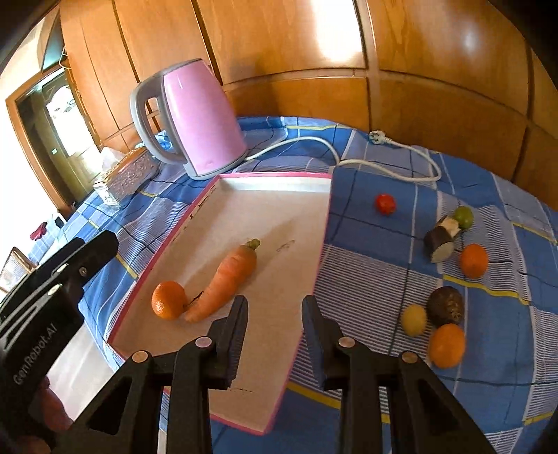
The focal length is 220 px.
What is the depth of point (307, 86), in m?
0.378
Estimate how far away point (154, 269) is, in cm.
23.2
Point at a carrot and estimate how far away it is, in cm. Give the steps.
Pixel: (237, 267)
Endpoints: (215, 274), (236, 291)
Span in pixels = √((236 − 215)² + (291 − 274)²) = 27 px
True span ≈ 2.7 cm
Distance from the camera = focal length × true span / span in pixels = 220 × 2.7 / 27 = 22.0 cm
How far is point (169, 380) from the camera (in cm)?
6.2
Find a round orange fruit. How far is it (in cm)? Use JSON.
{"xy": [169, 301], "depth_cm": 18.6}
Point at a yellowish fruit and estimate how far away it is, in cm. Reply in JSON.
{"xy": [413, 317], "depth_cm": 14.7}
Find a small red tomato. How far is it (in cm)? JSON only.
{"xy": [386, 205], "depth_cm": 24.4}
